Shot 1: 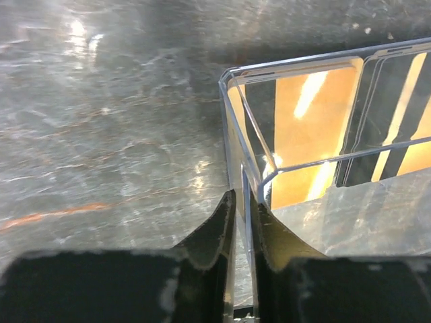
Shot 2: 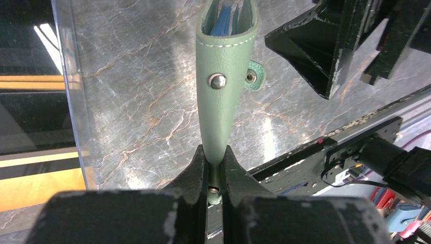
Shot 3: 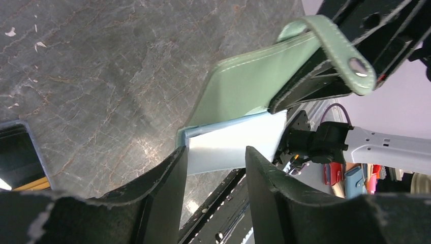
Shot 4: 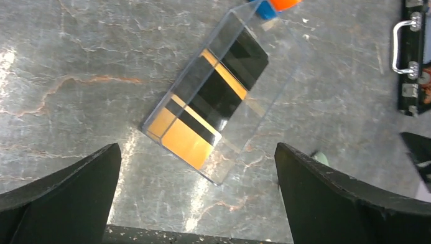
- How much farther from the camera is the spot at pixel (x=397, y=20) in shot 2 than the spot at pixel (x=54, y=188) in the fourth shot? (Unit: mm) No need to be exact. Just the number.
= 32
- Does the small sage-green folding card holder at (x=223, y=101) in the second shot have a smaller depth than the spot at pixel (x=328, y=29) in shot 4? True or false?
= true
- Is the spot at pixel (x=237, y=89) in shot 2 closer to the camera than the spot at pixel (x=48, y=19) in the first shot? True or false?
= true
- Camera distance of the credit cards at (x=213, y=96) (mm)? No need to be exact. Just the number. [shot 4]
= 337
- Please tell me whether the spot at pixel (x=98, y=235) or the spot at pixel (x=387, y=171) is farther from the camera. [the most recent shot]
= spot at pixel (x=387, y=171)
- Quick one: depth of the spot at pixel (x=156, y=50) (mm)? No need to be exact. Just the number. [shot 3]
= 335
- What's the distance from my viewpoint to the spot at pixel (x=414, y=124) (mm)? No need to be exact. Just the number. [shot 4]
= 679
